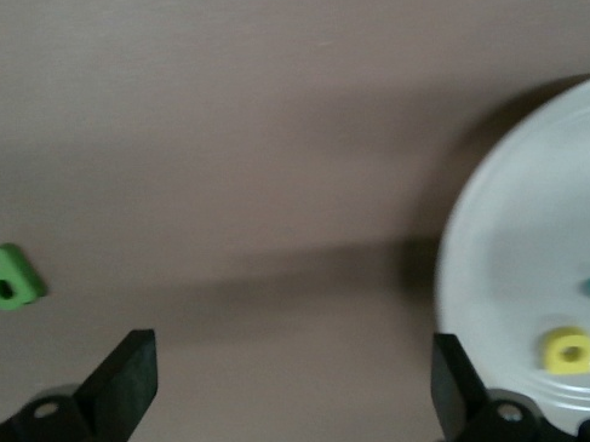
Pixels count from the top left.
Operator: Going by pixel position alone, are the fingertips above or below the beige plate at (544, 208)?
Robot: Below.
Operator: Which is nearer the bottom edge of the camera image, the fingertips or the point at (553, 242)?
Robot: The fingertips.
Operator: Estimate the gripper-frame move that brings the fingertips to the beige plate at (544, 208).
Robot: Right by 116 millimetres, up by 35 millimetres, forward by 67 millimetres.
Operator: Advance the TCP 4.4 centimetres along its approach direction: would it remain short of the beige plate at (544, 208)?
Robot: Yes.
